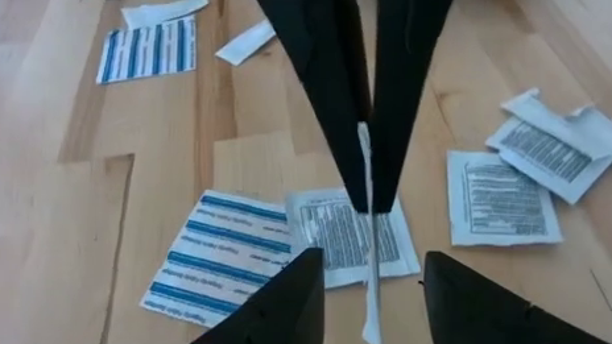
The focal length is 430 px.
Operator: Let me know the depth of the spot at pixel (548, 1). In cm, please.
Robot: Approx. 30 cm
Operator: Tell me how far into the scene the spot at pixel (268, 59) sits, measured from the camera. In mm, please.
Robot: Approx. 285 mm
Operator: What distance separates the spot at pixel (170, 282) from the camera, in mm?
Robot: Approx. 192 mm
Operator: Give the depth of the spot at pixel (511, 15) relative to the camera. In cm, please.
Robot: Approx. 30 cm
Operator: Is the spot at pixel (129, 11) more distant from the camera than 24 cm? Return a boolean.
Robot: True
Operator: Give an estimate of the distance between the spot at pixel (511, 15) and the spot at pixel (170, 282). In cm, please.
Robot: Approx. 28 cm
